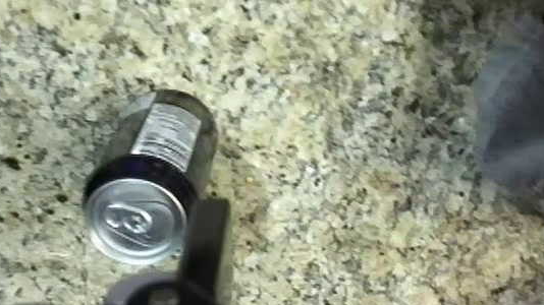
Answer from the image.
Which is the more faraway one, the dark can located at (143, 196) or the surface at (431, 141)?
The surface at (431, 141) is deeper.
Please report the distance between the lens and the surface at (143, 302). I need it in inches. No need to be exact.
Its depth is about 5in.
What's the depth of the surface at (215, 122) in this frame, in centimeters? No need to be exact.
The surface at (215, 122) sits about 51cm away.
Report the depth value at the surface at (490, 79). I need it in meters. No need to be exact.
It's about 0.48m away.
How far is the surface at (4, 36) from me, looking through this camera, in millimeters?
I'd say 488mm.
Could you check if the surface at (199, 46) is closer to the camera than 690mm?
yep
